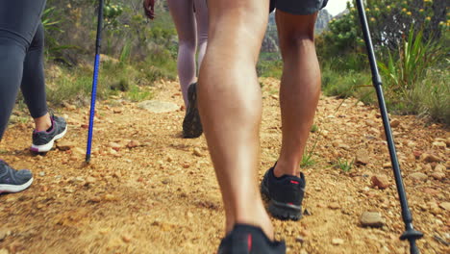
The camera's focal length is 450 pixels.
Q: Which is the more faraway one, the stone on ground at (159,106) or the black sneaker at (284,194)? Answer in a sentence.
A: Depth comparison of the stone on ground at (159,106) and the black sneaker at (284,194): the farther is the stone on ground.
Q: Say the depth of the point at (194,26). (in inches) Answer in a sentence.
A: The range from the camera to the point at (194,26) is 64.4 inches.
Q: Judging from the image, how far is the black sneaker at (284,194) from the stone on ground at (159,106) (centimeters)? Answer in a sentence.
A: The black sneaker at (284,194) and the stone on ground at (159,106) sit about 163.7 centimeters from each other.
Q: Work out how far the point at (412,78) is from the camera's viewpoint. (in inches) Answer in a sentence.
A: Looking through the camera, the point at (412,78) is about 94.3 inches away.
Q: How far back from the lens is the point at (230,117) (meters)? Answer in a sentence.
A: Seen from the camera, the point at (230,117) lies at a depth of 0.717 meters.
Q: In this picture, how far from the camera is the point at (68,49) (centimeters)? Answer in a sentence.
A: In this image, the depth of the point at (68,49) is roughly 320.9 centimeters.
